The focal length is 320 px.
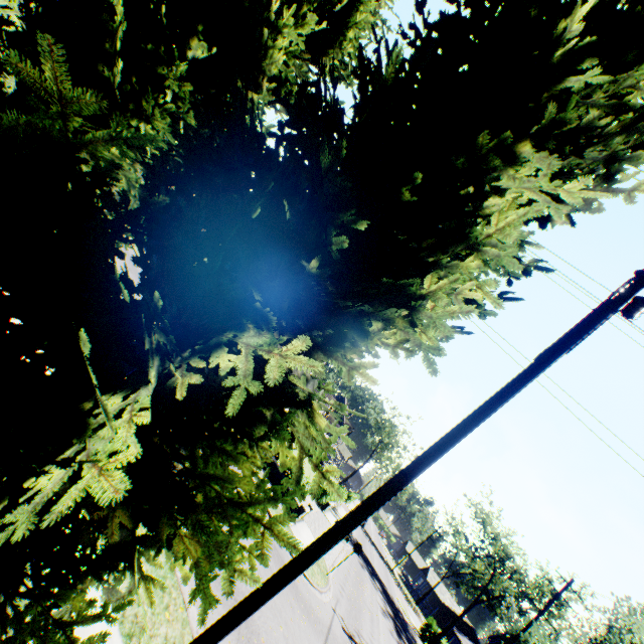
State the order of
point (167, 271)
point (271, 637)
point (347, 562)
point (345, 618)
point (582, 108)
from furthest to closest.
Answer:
point (347, 562), point (345, 618), point (271, 637), point (582, 108), point (167, 271)

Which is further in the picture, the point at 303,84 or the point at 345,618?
the point at 345,618

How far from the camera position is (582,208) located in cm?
412

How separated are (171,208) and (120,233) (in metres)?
1.01

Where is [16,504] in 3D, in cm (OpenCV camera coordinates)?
(-235, 140, 247)

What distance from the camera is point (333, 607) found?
594 inches

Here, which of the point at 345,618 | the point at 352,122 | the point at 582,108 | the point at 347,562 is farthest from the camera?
the point at 347,562

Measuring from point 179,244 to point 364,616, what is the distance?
24841 millimetres

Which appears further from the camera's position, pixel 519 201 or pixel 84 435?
pixel 519 201

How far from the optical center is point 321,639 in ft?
37.9

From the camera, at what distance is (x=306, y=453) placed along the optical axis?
353cm

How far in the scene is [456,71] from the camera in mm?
3713

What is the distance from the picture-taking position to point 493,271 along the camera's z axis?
11.7ft

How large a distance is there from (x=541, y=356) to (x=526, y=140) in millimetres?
3405

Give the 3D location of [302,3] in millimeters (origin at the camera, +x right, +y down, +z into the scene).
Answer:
(-412, -6688, 6762)

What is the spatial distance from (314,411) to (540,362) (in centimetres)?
395

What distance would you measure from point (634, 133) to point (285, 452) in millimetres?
5266

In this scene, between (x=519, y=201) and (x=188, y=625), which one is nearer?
(x=519, y=201)

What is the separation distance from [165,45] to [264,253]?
559cm

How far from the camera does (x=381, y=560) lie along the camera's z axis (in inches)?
2079

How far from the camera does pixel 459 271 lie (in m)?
3.16

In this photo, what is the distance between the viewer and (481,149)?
9.43ft

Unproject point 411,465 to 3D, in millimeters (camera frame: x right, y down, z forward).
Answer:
(1292, 2080, 4672)
